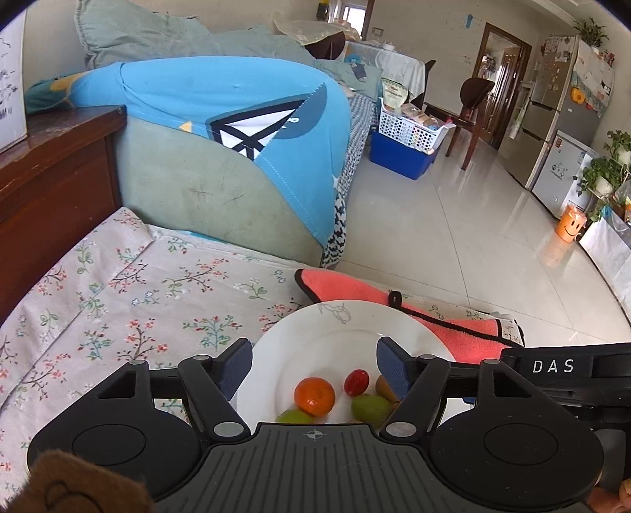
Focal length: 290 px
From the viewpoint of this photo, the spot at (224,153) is 31 centimeters away.
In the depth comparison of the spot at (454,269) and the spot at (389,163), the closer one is the spot at (454,269).
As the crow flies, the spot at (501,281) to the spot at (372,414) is 109 centimeters.
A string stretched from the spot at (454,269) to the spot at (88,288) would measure 109 centimeters.
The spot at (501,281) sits 103 centimeters from the camera.
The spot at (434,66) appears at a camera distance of 335 centimeters.
